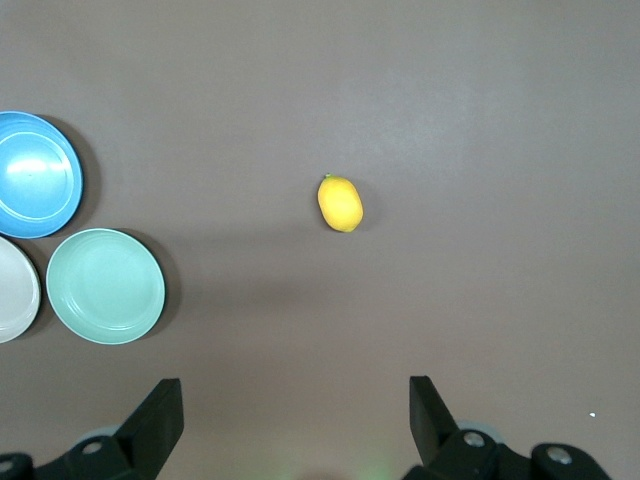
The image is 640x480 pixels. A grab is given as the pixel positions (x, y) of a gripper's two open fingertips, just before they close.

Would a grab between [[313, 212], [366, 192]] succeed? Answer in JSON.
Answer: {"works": true}

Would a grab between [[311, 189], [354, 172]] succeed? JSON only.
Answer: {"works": false, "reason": "slips"}

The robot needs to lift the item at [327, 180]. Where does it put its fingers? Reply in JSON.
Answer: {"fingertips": [[315, 211], [364, 194]]}

